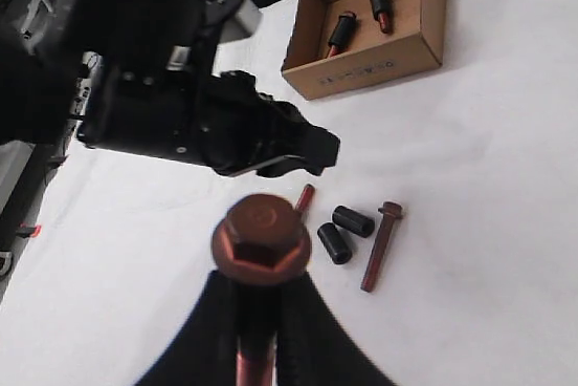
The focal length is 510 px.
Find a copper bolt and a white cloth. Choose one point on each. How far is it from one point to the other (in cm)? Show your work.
Copper bolt: at (391, 210), depth ~ 42.8 cm
White cloth: at (472, 320), depth ~ 35.6 cm
Difference across the image ~ 7.6 cm
Depth difference = 42.8 - 35.6 = 7.2 cm
Straight-line distance = sqrt(difference across the image**2 + depth difference**2) = sqrt(7.6**2 + 7.2**2) = 10.5 cm
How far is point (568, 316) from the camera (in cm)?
32.3
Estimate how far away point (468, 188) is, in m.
0.406
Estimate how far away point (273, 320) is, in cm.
10.2
